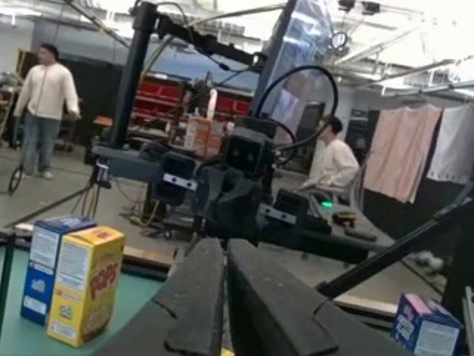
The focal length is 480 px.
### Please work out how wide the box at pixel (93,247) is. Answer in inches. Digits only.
2.8

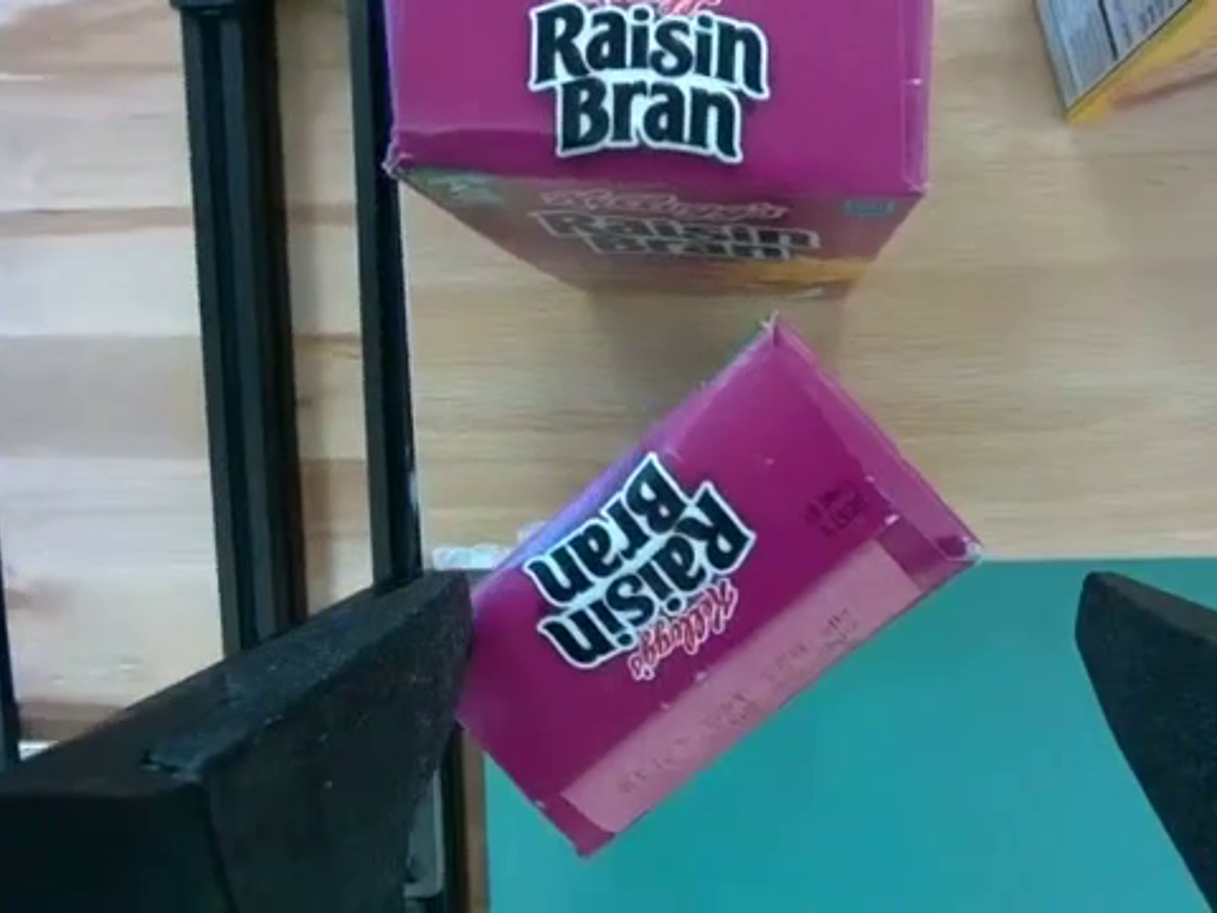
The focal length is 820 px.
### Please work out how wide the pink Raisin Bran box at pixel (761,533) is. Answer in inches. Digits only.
1.5

